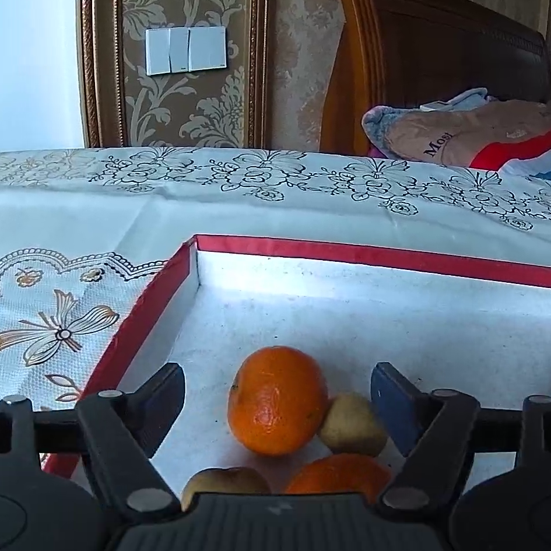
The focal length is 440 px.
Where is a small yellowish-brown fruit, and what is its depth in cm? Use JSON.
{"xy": [353, 425], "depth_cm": 15.6}
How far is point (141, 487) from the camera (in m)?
0.06
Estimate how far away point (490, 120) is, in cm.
113.4
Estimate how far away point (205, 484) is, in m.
0.13
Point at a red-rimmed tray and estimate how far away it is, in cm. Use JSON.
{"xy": [400, 256], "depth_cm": 24.9}
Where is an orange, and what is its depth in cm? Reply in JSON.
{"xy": [277, 399], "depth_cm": 15.1}
